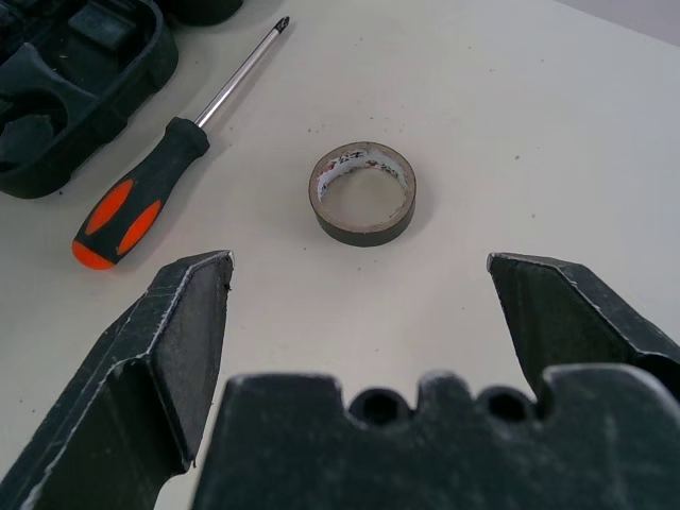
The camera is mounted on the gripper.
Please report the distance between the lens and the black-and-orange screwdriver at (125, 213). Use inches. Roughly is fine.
Somewhere near 8 in.
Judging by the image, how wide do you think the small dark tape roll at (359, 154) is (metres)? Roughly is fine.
I'd say 0.05 m.
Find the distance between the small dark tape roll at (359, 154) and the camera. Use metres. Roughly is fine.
Estimated at 0.22 m.
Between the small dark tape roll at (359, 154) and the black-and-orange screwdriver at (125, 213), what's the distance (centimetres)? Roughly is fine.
Roughly 12 cm.
